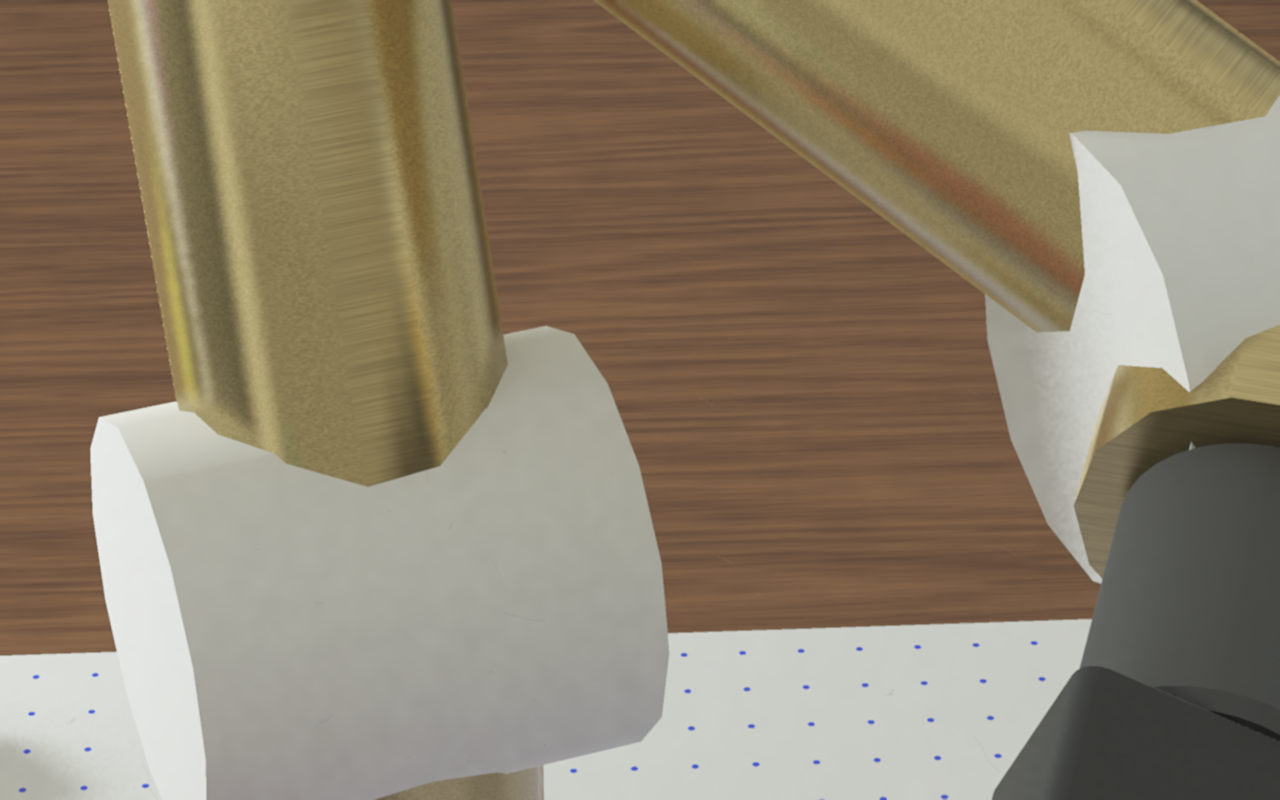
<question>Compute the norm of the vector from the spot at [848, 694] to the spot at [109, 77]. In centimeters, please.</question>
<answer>190.1</answer>
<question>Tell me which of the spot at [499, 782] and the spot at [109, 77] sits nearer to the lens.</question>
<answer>spot at [499, 782]</answer>
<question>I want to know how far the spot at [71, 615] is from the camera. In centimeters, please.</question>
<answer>245.4</answer>
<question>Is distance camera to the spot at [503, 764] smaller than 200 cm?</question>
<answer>Yep.</answer>
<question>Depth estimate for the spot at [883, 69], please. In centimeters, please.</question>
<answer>85.9</answer>
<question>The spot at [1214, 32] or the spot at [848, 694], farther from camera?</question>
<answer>spot at [848, 694]</answer>
